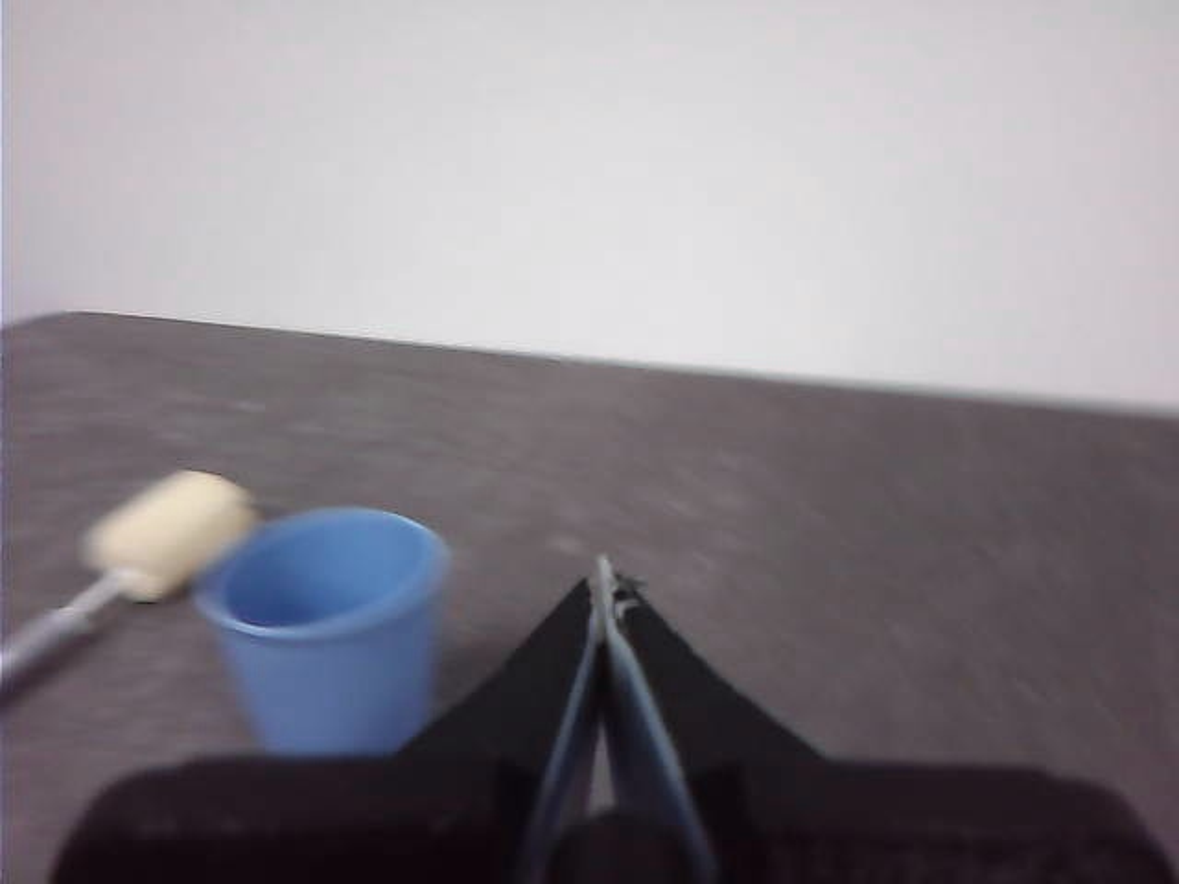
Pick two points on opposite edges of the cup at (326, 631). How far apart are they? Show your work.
Real size ≈ 7.6 cm
Endpoints: (216, 631), (435, 631)
Apparent size = 435 - 216 = 219 px
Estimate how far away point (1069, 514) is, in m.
0.546
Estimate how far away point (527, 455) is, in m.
0.635
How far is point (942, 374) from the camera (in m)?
0.735
